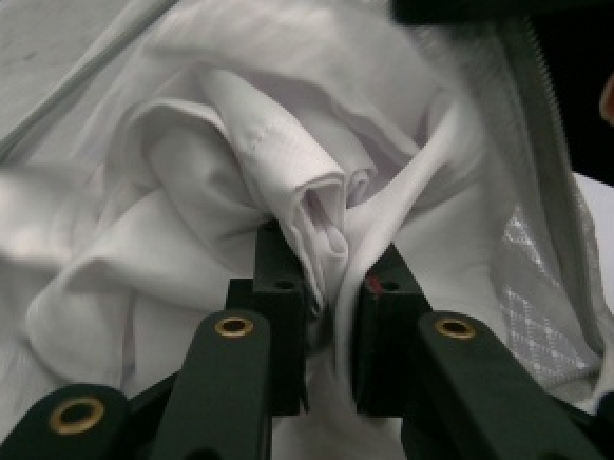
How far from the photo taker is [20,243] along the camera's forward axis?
0.163 m

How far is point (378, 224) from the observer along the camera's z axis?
0.096 m

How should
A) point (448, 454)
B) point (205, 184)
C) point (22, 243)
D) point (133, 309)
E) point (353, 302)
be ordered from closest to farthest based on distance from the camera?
1. point (448, 454)
2. point (353, 302)
3. point (205, 184)
4. point (133, 309)
5. point (22, 243)

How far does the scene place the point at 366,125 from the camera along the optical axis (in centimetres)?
12.0

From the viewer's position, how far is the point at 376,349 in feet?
0.269

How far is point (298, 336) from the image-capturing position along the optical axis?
8.1 cm

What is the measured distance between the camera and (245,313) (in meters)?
0.075

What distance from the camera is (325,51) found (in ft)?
0.384

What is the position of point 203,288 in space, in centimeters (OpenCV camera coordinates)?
(-2.8, 1.6, 12.2)

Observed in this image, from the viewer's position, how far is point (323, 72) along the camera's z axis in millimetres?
116

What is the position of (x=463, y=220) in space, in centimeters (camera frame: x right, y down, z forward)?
(4.4, -0.3, 13.2)

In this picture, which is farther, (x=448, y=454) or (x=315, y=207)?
(x=315, y=207)

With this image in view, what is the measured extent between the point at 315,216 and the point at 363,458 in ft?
0.175

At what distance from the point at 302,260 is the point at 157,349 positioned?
0.065 meters

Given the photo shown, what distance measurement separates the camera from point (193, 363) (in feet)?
0.203

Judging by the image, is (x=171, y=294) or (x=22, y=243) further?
(x=22, y=243)

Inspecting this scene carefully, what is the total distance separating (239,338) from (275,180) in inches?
1.46

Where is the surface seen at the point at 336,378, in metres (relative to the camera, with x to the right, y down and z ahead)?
(0.006, 0.030, 0.093)

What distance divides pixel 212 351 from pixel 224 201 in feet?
0.184

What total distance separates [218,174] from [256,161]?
0.022 metres

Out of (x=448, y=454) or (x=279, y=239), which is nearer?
(x=448, y=454)

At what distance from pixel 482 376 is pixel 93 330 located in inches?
4.92

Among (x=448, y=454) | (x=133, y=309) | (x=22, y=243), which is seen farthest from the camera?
(x=22, y=243)
